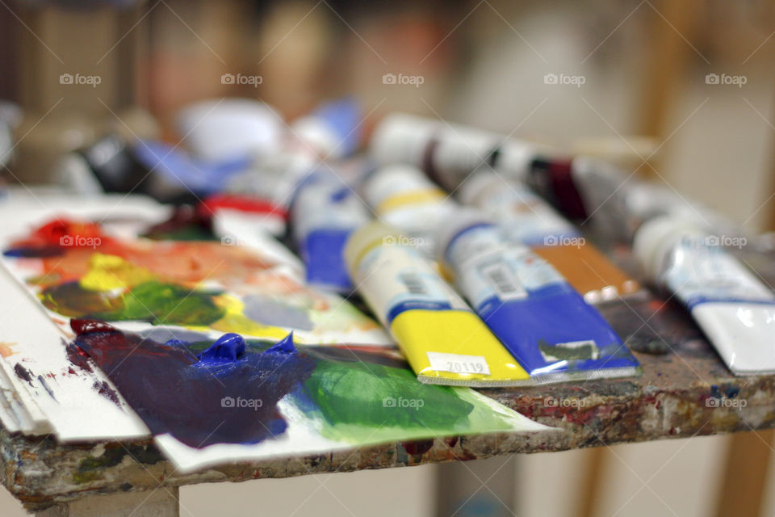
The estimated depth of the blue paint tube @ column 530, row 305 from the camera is 0.487 metres.
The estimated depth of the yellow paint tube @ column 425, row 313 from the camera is 0.480 metres.
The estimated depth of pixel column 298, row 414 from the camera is 0.428 metres.
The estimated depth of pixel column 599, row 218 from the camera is 0.667 metres.
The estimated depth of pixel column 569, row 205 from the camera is 0.671 metres.
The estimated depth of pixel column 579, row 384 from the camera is 0.463 metres.
